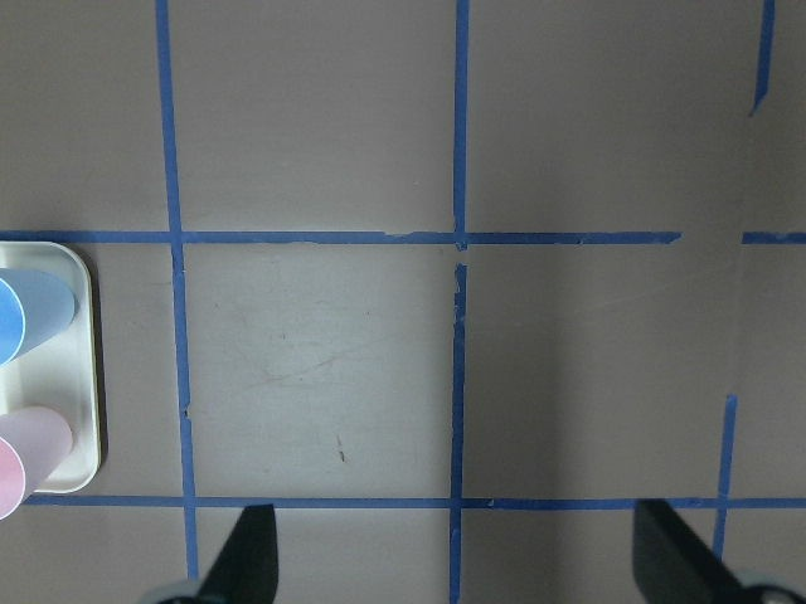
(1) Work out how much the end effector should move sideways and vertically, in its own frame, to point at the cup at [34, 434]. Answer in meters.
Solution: 0.312 meters left, 0.081 meters down
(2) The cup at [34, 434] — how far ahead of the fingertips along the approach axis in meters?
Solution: roughly 0.295 meters
